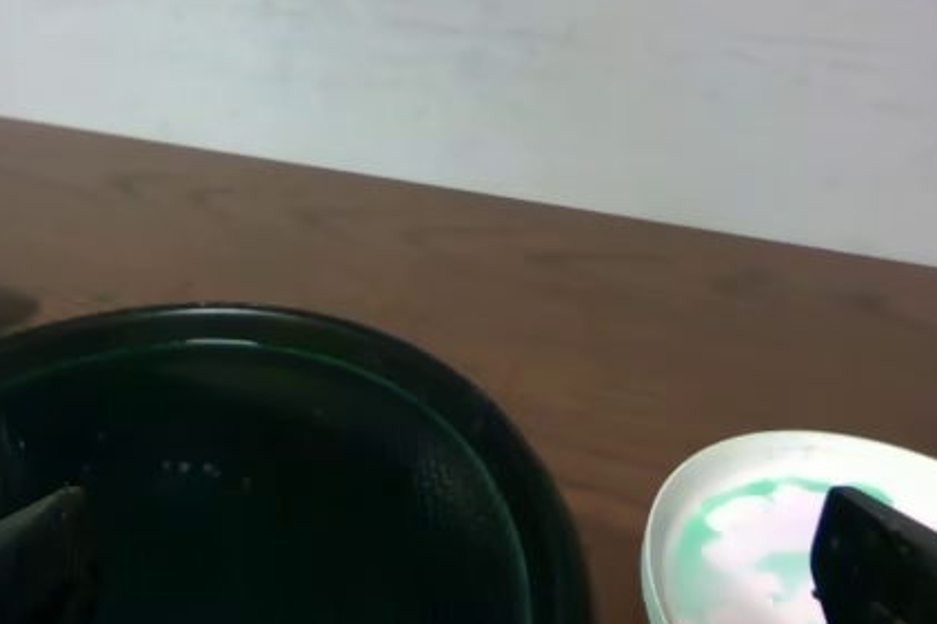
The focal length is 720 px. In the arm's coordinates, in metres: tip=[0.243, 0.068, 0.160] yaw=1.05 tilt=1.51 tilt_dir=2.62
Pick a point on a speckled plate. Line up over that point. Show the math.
Speckled plate: pixel (727, 578)
Where the gripper would land: below the picture
Offset right in the picture ≈ 0.108 m
Offset up in the picture ≈ 0.128 m
Picture right, in the arm's axes = (cos(yaw), sin(yaw)) = (cos(1.05), sin(1.05)) = (0.498, 0.867)
Picture up, in the arm's axes = (-sin(yaw), cos(yaw)) = (-0.867, 0.498)
Move = offset right × picture right + offset up × picture up = 0.108 × (0.498, 0.867) + 0.128 × (-0.867, 0.498) = (-0.057, 0.157) m
New position = tip + move = (0.243, 0.068) + (-0.057, 0.157) = (0.186, 0.225) m
Distance to move = √((-0.057)² + 0.157²) = 0.167 m
Lined up before moving (within 0.02 m)? 0.167 ≥ 0.02, so no
